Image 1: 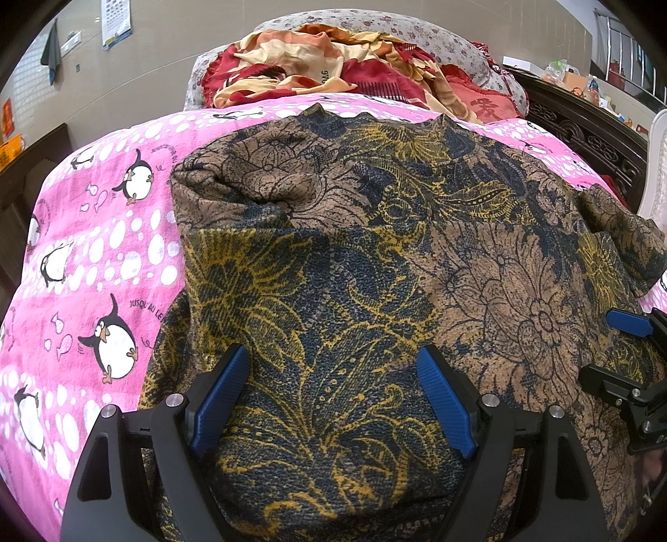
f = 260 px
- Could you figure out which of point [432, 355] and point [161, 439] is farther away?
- Point [432, 355] is further away.
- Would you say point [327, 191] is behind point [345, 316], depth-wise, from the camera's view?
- Yes
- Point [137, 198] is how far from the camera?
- I'd say 14.9cm.
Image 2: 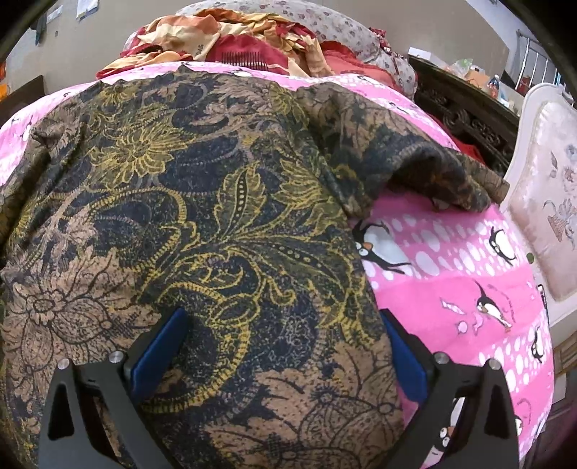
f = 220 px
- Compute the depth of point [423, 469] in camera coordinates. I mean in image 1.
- Roughly 7.6cm.
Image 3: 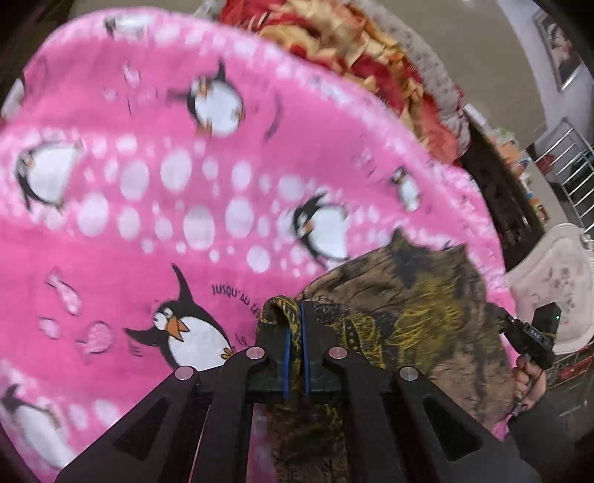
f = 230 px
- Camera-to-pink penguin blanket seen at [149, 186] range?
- It's about 9.7cm away.
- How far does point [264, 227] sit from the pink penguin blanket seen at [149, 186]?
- Straight line: 7.0cm.
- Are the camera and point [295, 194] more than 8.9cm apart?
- Yes
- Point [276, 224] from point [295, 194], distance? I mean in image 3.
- Roughly 2.6cm in a straight line.
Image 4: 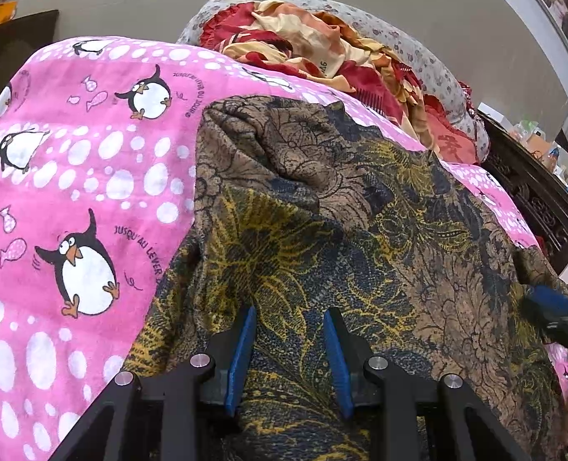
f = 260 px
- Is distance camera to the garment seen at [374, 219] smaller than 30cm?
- Yes
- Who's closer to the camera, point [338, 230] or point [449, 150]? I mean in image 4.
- Point [338, 230] is closest.
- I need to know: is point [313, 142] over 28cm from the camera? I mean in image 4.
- No
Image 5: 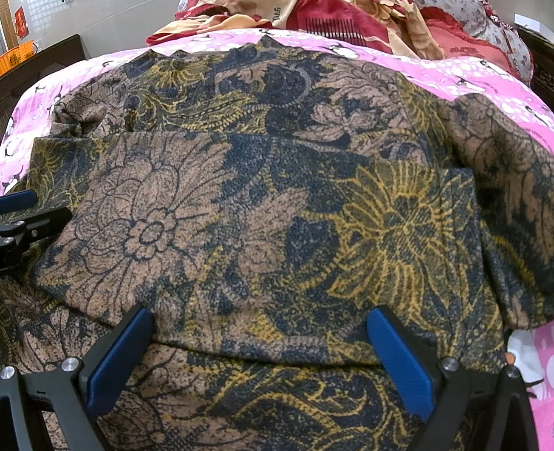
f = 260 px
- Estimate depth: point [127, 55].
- Roughly 25.9cm from the viewpoint.
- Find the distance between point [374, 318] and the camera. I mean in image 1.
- Around 12.1cm.
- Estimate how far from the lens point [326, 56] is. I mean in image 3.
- 26.3cm or so.
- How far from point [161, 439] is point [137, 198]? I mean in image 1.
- About 18.0cm.
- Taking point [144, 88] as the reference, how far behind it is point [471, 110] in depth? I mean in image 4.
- By about 66.7cm.
